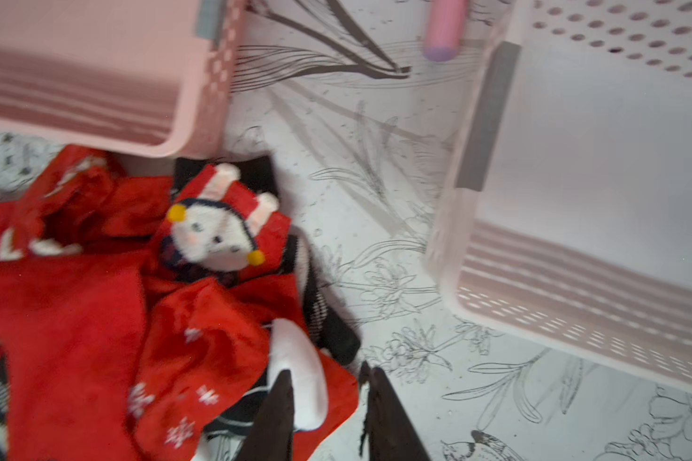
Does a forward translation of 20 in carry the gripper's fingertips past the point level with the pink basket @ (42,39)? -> yes
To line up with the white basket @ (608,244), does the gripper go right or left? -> right
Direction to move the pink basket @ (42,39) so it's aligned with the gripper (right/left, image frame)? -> right
